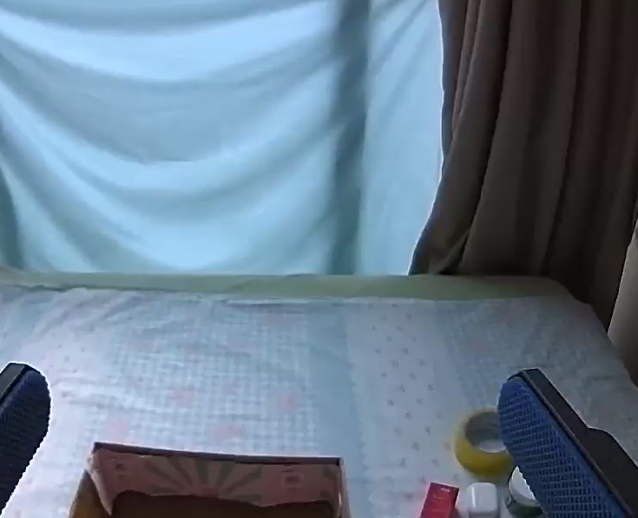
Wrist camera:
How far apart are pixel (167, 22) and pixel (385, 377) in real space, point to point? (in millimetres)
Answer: 867
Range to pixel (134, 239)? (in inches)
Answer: 51.9
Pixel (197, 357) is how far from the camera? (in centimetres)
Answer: 90.9
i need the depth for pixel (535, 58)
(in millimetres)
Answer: 901
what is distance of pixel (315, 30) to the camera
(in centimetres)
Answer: 109.0
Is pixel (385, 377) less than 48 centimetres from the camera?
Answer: nope
